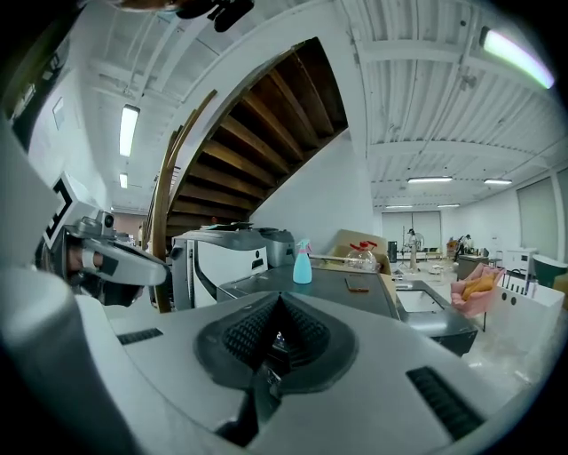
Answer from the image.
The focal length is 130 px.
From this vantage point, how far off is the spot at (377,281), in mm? Close to 511mm.
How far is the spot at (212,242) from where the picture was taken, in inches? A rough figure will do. It's about 29in away.
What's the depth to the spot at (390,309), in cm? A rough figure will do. Somewhere near 28cm.
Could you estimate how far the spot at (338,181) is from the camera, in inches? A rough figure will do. The spot at (338,181) sits about 68in away.
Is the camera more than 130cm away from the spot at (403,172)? yes
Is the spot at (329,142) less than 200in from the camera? yes
